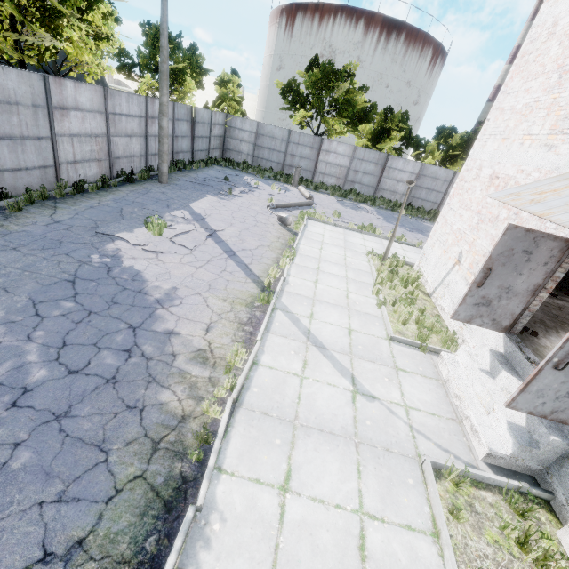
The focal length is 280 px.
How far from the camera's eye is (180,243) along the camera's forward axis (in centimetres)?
919

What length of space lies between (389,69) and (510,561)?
304 feet

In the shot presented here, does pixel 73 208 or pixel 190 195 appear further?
pixel 190 195

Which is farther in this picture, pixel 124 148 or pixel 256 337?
pixel 124 148

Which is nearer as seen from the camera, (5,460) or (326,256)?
(5,460)

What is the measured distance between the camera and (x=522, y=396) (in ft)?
13.1

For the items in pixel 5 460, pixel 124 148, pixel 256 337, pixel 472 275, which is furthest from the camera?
pixel 124 148

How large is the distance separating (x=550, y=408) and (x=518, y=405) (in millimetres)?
401

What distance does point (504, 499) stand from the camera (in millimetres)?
4207

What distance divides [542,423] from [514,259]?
2836 mm

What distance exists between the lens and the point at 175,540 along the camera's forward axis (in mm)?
2945

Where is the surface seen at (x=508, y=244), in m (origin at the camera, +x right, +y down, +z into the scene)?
(4.16, -0.74, 5.30)

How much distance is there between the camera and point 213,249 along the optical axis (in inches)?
371

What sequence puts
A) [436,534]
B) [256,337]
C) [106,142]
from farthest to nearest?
1. [106,142]
2. [256,337]
3. [436,534]

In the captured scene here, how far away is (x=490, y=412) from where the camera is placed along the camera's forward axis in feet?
16.9

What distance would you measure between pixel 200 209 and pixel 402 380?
34.8 ft

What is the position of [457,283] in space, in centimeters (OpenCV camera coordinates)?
(513, -4, 845)

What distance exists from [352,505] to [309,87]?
93.2 feet

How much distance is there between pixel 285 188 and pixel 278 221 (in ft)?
28.1

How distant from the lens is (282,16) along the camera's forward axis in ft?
250

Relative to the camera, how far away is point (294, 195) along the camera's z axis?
1966 centimetres

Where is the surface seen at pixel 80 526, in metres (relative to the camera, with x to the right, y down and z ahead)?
(-2.13, 2.53, 2.97)

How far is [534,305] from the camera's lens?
5.80 meters
